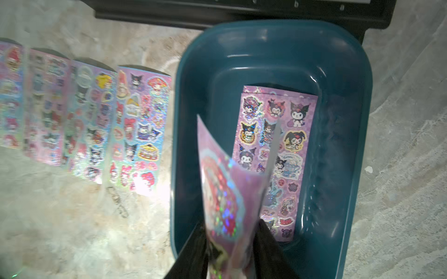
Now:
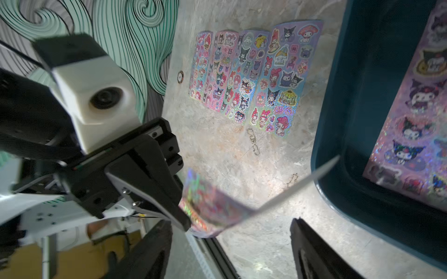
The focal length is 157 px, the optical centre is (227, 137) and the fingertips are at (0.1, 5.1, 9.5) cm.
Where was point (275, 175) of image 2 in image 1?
[150, 236]
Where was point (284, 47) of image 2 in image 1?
[134, 96]
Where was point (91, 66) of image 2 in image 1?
out of view
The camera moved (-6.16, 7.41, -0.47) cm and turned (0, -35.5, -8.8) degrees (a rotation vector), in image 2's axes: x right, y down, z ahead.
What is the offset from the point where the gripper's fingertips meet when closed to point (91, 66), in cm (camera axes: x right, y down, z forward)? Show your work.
In image 1: out of view, so can't triangulate
Estimated depth ≈ 10.4 cm
Right of the camera ≈ -9.0 cm
Down from the camera ≈ -4.4 cm
From the fingertips = (right, down, depth) − fingertips = (-9.0, -4.4, 10.4) − (0.1, 5.1, 9.5) = (-9.1, -9.5, 0.9) cm
Between the fingers? no
